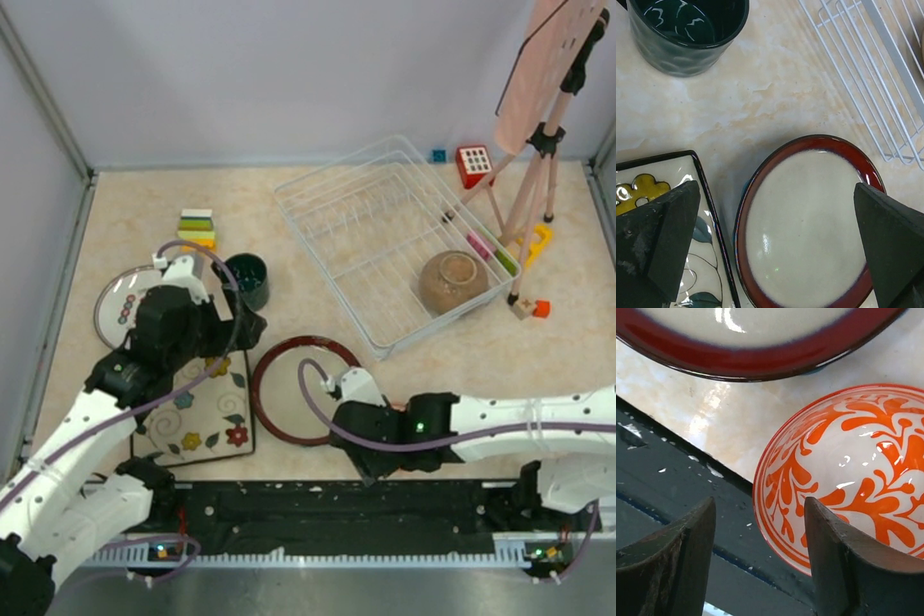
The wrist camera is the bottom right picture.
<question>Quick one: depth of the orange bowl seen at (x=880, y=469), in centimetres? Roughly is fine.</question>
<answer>17 centimetres.</answer>
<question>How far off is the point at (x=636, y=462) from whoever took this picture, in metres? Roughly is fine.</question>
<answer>0.20 metres.</answer>
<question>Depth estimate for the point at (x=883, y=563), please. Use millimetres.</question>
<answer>65 millimetres.</answer>
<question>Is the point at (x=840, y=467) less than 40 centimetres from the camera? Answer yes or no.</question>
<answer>Yes.</answer>
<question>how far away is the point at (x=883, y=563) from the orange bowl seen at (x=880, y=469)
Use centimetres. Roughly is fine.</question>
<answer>11 centimetres.</answer>
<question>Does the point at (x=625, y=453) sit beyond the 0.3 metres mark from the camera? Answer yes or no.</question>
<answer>No.</answer>
